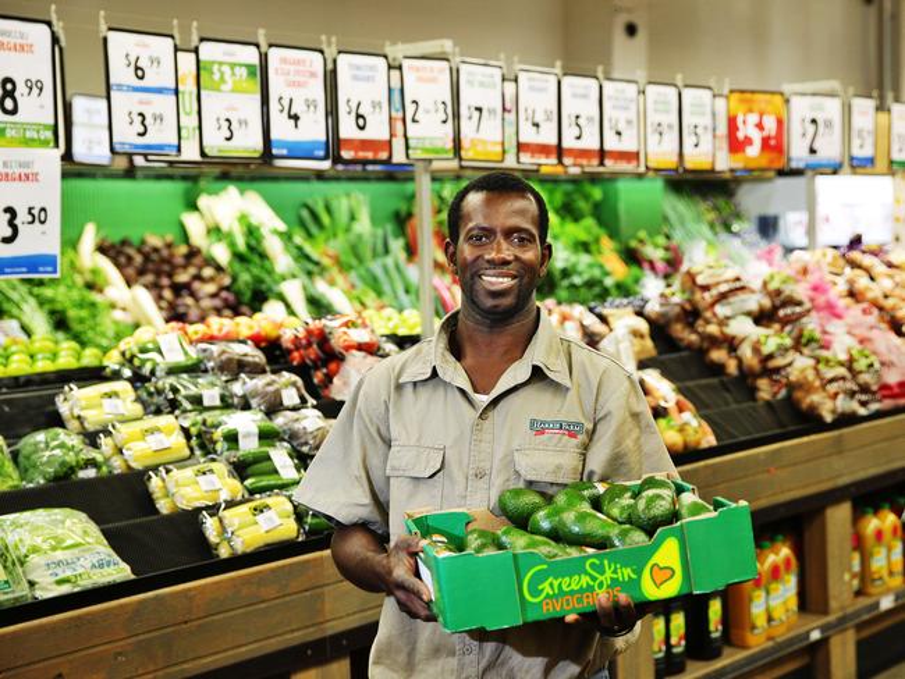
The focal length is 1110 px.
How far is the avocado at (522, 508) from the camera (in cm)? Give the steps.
Edges: (542, 492), (512, 524)
Real size ≈ 8.5 cm
Size in the image = √((542 - 512)² + (524 - 492)²) = 44 px
Depth = focal length × real size / size in the image = 1110 × 8.5 / 44 = 214.4 cm
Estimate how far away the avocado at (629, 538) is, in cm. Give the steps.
Edges: (609, 539), (650, 537)
Real size ≈ 7.3 cm
Size in the image = √((650 - 609)² + (539 - 537)²) = 41 px
Depth = focal length × real size / size in the image = 1110 × 7.3 / 41 = 197.6 cm
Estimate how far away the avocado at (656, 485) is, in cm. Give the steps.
Edges: (637, 490), (675, 490)
Real size ≈ 7.5 cm
Size in the image = 675 - 637 = 38 px
Depth = focal length × real size / size in the image = 1110 × 7.5 / 38 = 219.1 cm
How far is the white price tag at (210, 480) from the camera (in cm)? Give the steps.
Edges: (206, 470), (216, 490)
Real size ≈ 7.1 cm
Size in the image = √((216 - 206)² + (490 - 470)²) = 22 px
Depth = focal length × real size / size in the image = 1110 × 7.1 / 22 = 358.2 cm
